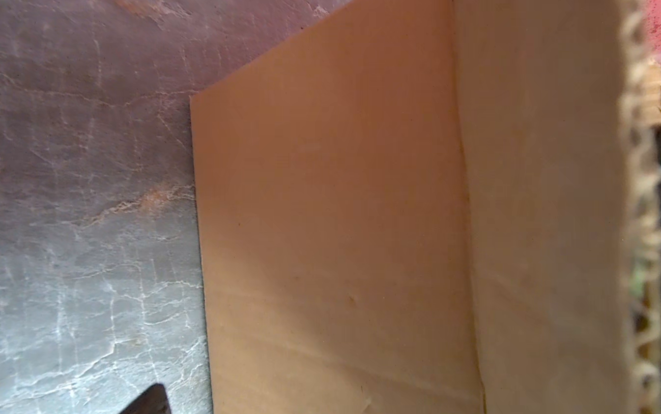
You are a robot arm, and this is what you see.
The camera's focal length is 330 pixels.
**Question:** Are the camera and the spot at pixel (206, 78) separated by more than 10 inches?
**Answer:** No

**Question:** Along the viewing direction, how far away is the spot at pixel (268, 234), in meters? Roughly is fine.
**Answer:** Looks like 0.16 meters.

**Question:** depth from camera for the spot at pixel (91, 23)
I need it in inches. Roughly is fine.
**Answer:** Roughly 7 inches.

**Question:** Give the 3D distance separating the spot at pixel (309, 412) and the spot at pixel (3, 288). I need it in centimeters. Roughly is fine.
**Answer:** That's roughly 14 centimeters.

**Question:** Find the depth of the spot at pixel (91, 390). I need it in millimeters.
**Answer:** I'd estimate 164 millimeters.

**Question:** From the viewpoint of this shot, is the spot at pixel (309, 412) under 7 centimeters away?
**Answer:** No

